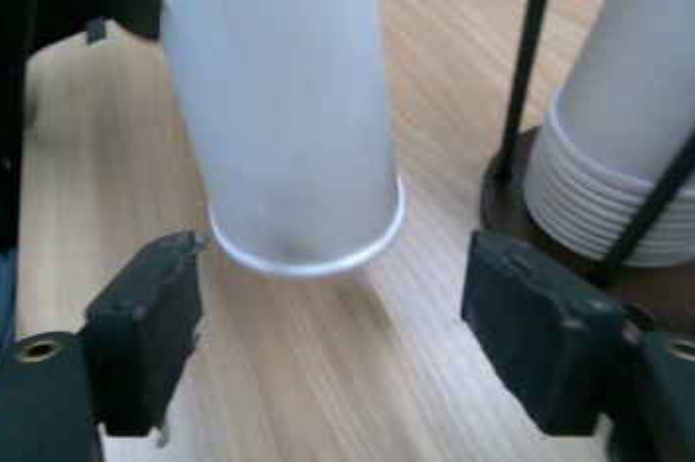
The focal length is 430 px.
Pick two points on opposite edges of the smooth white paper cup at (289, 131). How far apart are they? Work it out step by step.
Actual span ≈ 5.9 cm
Endpoints: (193, 145), (389, 117)
Span in the image = √((389 − 193)² + (145 − 117)²) = 198 px
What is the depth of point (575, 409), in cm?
7.0
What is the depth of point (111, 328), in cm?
6.7
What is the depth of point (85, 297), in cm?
23.3
